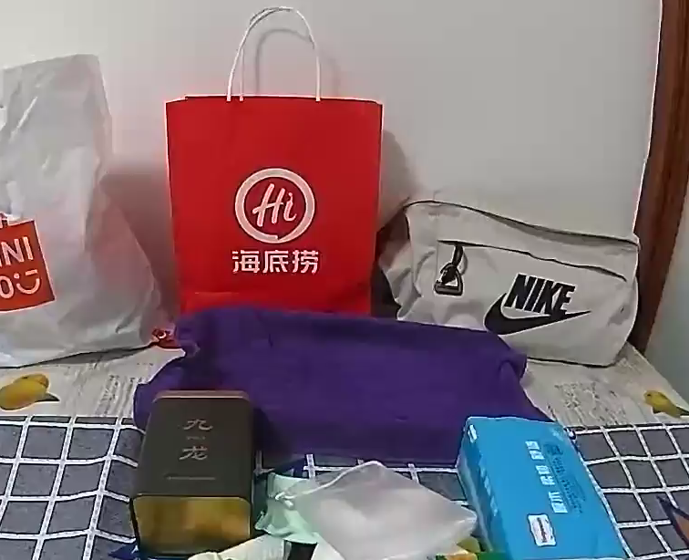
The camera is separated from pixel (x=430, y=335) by 640 mm.
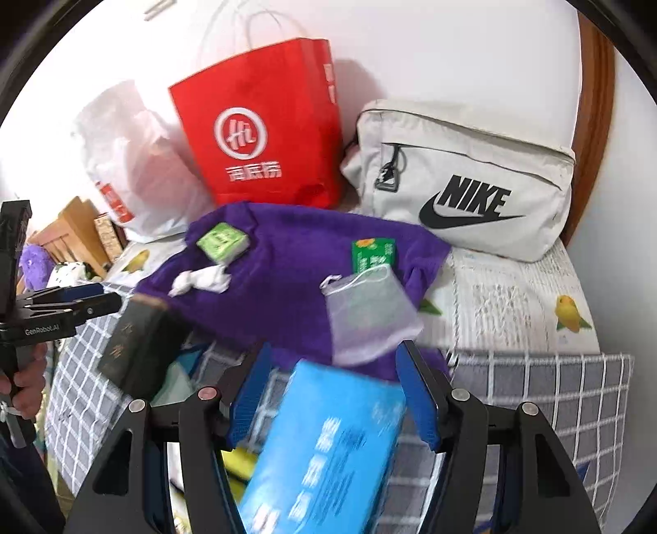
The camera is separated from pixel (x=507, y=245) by 281 mm.
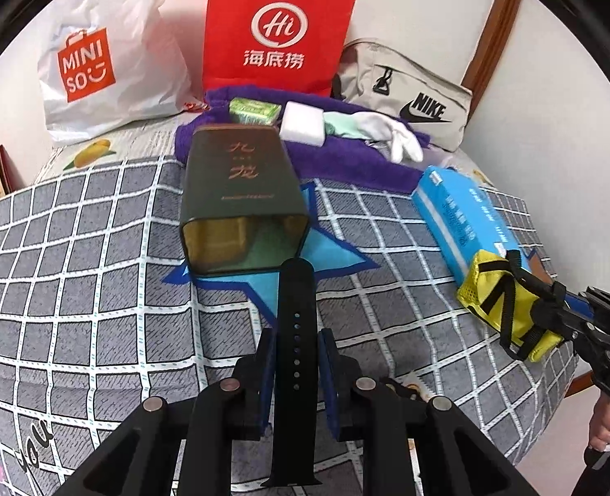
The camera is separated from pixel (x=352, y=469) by 110 mm.
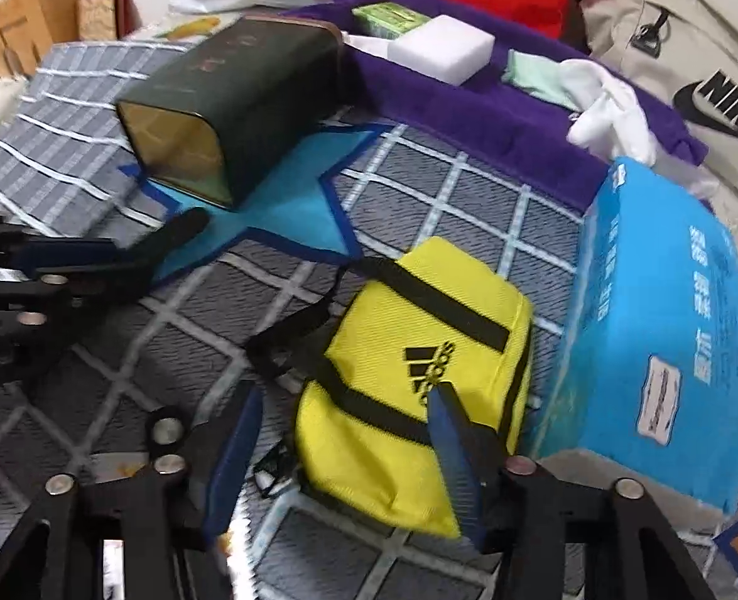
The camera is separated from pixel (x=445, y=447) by 88 mm.
